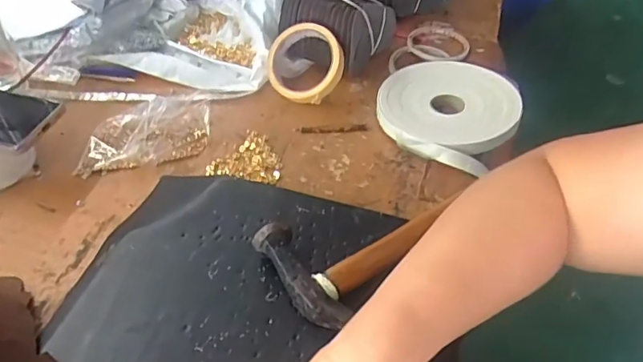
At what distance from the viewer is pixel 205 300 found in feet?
1.360

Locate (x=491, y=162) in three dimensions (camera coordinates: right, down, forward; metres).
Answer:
(0.184, -0.020, 0.553)

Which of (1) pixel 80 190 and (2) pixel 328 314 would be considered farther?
(1) pixel 80 190

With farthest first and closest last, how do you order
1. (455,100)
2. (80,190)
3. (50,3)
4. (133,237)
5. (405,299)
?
(50,3)
(455,100)
(80,190)
(133,237)
(405,299)

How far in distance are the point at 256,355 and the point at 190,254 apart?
11.1 cm

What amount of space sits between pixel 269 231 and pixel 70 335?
17.1cm

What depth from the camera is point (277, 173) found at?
54.0cm

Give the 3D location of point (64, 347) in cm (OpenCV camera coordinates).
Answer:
(-19.2, 12.4, 38.3)

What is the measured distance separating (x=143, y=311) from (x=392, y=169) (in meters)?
0.289

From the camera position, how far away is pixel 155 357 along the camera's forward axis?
1.253ft

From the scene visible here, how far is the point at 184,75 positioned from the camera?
0.650 metres

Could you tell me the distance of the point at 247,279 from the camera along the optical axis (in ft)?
1.409

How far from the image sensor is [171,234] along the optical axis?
46.1 cm

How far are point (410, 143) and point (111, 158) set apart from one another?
319mm

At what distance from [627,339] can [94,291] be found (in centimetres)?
107.7

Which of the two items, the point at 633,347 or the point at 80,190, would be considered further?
the point at 633,347

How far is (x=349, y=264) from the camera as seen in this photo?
1.336 ft

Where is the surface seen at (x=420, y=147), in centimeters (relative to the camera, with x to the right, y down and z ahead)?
(10.6, -3.5, 54.5)

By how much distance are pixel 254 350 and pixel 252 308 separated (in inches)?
1.39

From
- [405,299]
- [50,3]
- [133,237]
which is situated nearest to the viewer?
[405,299]

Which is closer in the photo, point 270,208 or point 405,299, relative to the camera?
point 405,299

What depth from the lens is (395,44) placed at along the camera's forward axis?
726 millimetres

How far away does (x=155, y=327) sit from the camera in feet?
1.306
